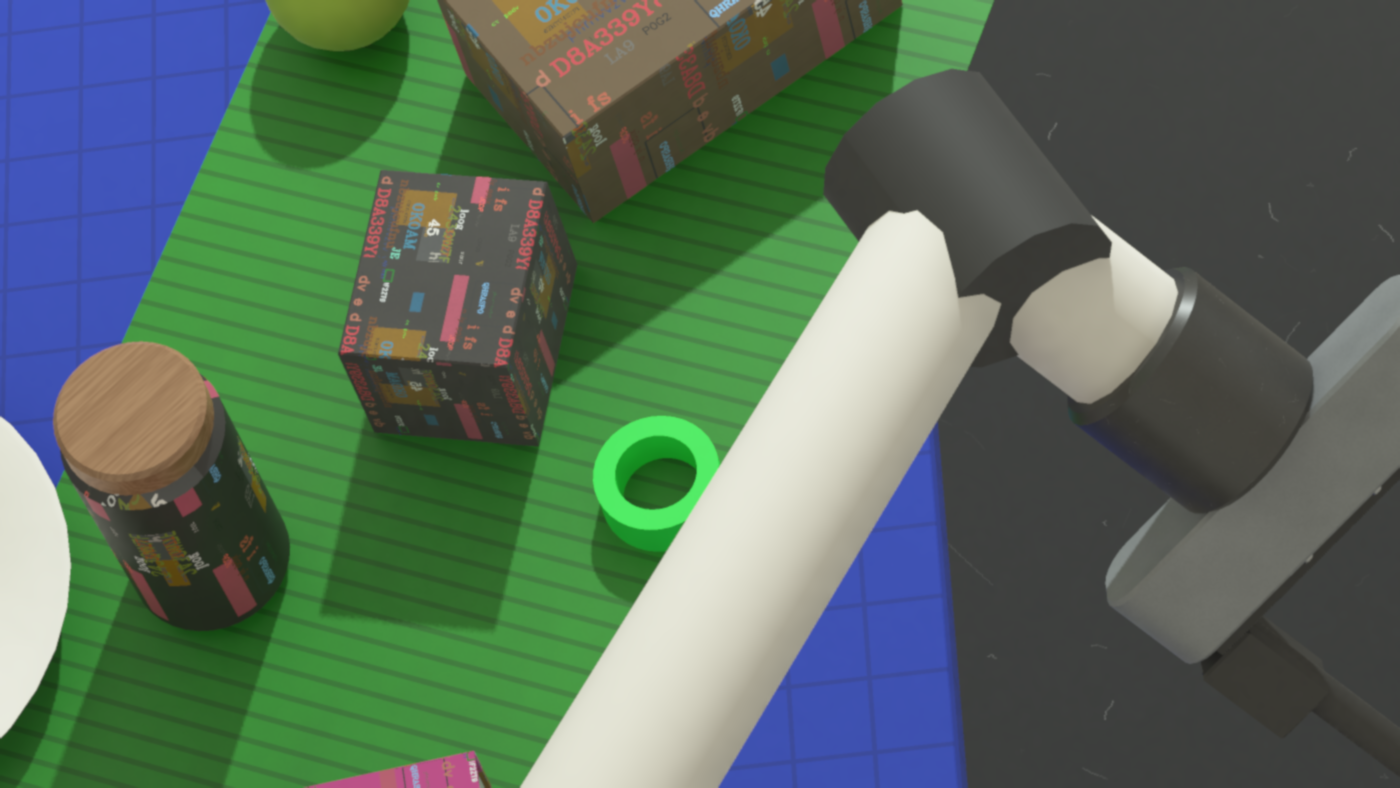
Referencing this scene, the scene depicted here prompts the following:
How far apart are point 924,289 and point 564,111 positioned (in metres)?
0.37

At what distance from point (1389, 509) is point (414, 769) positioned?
3.602 feet

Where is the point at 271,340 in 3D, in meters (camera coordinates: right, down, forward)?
(-0.170, -0.021, 2.021)

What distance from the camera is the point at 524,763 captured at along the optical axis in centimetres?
191.6

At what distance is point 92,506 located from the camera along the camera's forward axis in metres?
1.88

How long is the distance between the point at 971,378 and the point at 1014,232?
4.309 feet

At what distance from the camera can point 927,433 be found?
5.364ft

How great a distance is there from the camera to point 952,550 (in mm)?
2894

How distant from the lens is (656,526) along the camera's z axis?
6.342 feet

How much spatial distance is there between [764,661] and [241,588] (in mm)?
419

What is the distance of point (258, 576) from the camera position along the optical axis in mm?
1942

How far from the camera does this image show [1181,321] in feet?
5.48

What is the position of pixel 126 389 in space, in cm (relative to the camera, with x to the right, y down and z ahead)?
(-21.1, -0.2, 186.8)

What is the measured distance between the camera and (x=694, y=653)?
5.104 ft

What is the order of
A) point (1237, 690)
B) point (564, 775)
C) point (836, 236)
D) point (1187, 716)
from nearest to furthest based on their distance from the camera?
point (564, 775)
point (1237, 690)
point (836, 236)
point (1187, 716)

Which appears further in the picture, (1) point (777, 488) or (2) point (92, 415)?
(2) point (92, 415)

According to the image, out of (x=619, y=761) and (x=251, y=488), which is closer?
(x=619, y=761)
